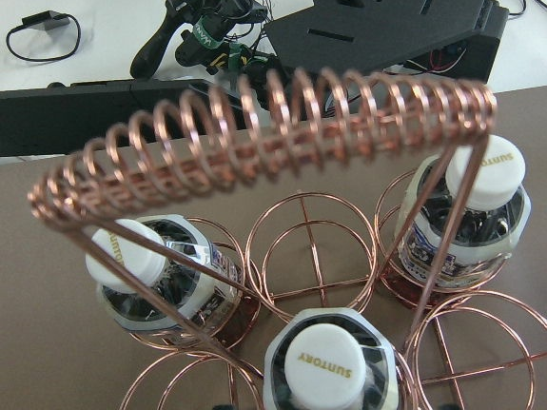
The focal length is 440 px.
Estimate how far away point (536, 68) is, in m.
0.597
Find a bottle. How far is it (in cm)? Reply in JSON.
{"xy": [328, 361], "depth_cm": 16.3}
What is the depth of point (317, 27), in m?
0.495
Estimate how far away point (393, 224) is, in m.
0.407
